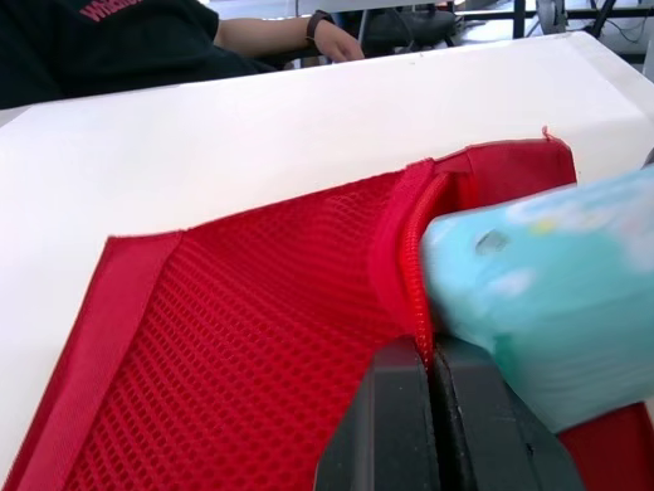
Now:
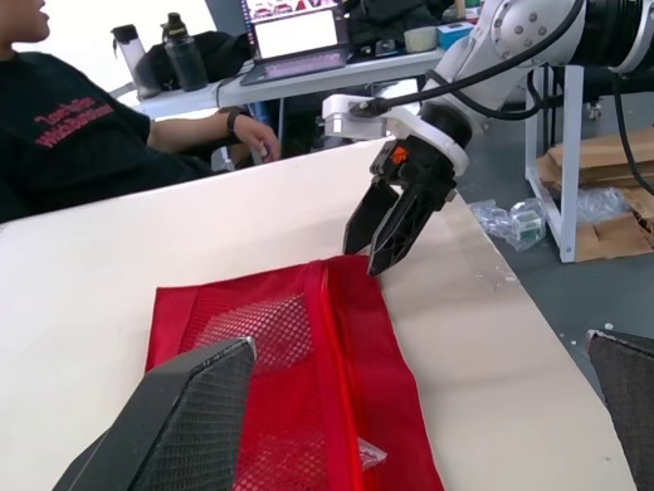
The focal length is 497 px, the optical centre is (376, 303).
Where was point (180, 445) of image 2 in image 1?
on the gripper
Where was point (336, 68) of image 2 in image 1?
out of view
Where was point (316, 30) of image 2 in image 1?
out of view
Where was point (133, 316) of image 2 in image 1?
hidden
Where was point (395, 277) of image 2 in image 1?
hidden
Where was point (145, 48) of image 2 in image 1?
out of view
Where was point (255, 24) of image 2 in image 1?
out of view
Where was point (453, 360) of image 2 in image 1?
out of view
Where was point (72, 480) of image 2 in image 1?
on the gripper
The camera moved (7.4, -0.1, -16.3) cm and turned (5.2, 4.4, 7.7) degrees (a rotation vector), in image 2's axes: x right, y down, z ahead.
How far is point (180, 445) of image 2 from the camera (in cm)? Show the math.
Match in image 1: it moves with the camera, so can't triangulate
Depth by eye ≈ 6.7 cm
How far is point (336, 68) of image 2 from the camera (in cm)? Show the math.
Match in image 1: out of view, so can't triangulate
Depth by eye ≈ 129.2 cm
